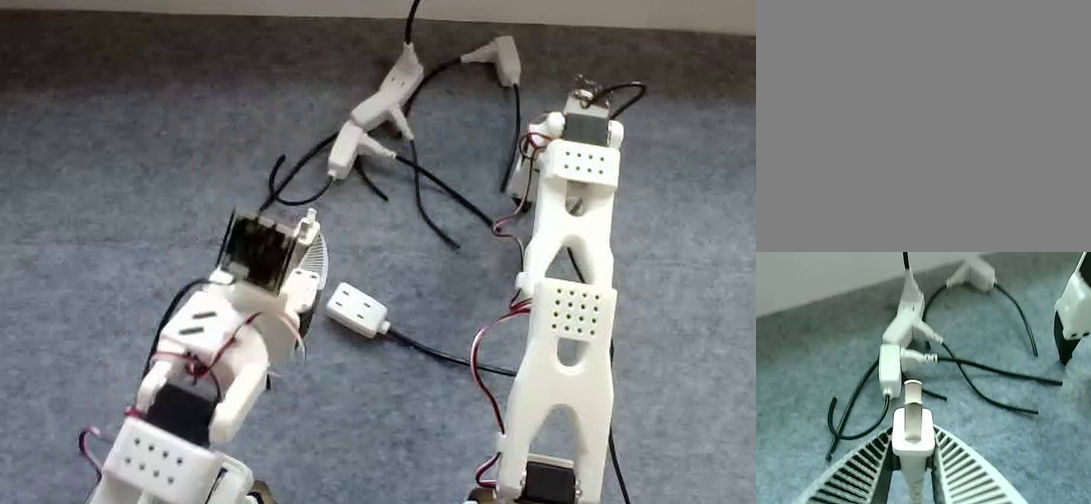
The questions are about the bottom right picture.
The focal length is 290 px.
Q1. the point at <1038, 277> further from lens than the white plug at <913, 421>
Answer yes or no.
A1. Yes

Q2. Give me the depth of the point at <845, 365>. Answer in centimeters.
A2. Close to 33.3cm.

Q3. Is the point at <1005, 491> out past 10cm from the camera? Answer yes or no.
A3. No

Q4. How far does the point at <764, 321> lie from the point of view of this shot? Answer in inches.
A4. Its depth is about 15.6in.

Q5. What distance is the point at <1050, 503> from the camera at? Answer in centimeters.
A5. Estimated at 22.2cm.

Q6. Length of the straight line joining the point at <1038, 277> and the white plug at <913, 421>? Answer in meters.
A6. Approximately 0.391m.

